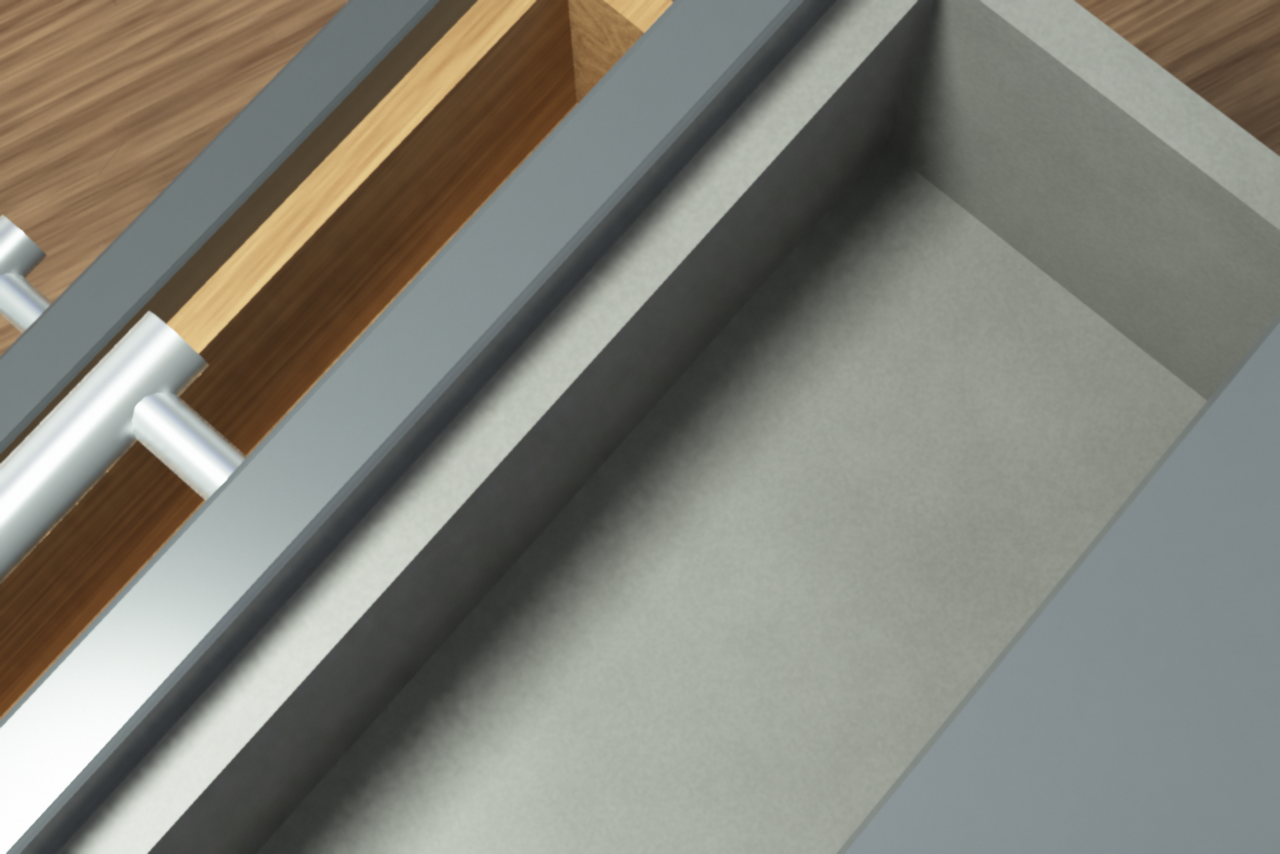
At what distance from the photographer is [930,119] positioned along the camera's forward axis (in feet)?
0.925

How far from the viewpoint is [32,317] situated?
346 millimetres

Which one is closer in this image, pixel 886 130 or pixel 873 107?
pixel 873 107

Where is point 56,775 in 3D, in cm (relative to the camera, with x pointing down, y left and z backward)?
(3.9, 6.5, -20.6)

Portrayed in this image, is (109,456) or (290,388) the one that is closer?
(109,456)

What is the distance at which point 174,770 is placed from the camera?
220 millimetres

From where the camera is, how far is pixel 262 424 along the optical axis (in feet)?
1.235

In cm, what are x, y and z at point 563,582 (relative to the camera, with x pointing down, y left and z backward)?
(2.4, 1.2, -28.5)

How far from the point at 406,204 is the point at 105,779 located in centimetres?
16.7

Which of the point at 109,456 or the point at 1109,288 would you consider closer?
the point at 109,456

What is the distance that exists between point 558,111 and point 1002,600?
160mm

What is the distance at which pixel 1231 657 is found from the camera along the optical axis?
197 millimetres

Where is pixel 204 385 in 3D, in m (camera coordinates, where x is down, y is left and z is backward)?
(-0.007, 0.079, -0.336)

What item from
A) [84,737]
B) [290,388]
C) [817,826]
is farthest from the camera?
[290,388]

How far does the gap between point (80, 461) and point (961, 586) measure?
0.131 m

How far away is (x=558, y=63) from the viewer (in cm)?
37.3

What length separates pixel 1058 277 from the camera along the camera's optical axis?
0.295m

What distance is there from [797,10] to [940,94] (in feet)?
0.163

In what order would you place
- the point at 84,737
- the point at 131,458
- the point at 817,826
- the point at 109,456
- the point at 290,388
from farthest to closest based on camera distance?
the point at 290,388 > the point at 131,458 > the point at 817,826 > the point at 109,456 > the point at 84,737

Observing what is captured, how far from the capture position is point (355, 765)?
0.915 ft

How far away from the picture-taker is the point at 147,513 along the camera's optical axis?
1.173 ft

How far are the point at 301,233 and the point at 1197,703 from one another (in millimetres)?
189

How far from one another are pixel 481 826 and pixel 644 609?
4.0cm
